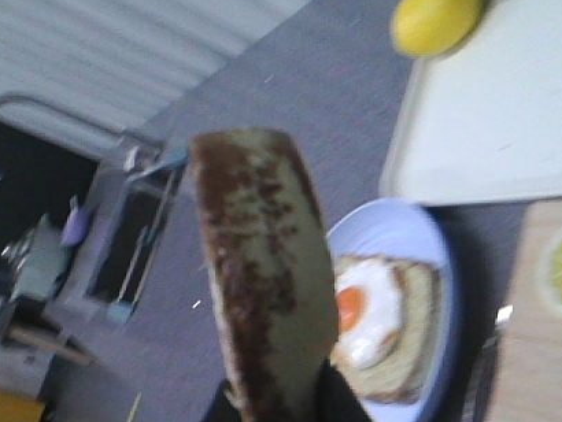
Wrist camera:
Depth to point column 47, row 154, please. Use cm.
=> 220.3 cm
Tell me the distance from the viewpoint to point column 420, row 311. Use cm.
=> 43.9 cm
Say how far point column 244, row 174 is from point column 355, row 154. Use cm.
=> 58.4 cm
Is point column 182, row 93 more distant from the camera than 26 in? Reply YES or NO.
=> YES
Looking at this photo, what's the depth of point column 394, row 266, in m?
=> 0.482 m
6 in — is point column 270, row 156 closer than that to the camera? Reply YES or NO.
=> YES
